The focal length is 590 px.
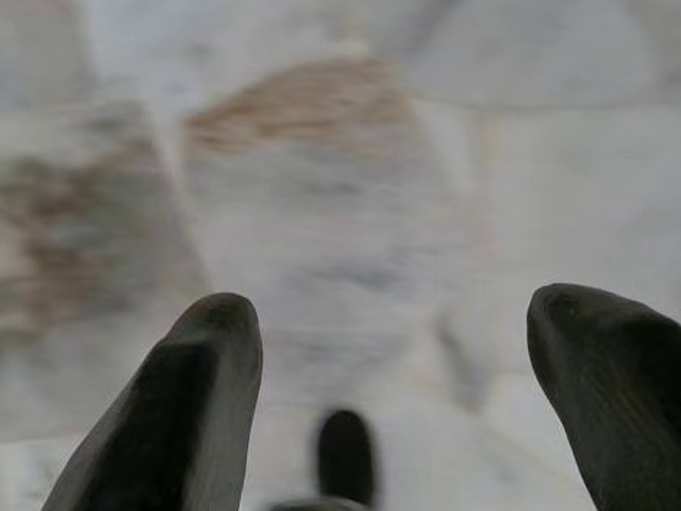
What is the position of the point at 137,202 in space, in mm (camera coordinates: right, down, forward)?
(-275, -71, 787)

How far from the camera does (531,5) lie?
2.715 ft

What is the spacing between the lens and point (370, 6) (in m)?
0.82

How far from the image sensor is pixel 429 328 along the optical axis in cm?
65.4

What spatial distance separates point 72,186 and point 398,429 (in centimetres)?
55.2

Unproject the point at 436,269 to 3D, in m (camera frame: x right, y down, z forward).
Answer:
(0.110, 0.017, 0.669)

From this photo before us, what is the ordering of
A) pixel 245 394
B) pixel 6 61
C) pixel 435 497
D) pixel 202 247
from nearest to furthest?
pixel 245 394 < pixel 435 497 < pixel 202 247 < pixel 6 61

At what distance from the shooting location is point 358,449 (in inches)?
24.61

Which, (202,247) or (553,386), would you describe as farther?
(202,247)

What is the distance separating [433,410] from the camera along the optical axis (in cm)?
63.6

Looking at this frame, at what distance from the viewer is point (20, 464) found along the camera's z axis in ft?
2.30

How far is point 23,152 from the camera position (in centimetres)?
83.1

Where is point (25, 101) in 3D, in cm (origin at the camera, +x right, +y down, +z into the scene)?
(-45.9, -22.4, 84.6)

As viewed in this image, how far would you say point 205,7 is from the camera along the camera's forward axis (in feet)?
2.77

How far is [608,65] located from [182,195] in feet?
2.00

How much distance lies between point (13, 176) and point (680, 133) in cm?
93.1

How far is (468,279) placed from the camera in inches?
26.17

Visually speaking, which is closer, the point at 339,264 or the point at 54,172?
the point at 339,264

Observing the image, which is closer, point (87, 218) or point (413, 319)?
point (413, 319)

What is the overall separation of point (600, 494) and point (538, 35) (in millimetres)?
847

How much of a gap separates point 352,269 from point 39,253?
1.465ft

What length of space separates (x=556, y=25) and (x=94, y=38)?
0.66m

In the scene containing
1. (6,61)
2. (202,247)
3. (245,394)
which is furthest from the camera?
(6,61)
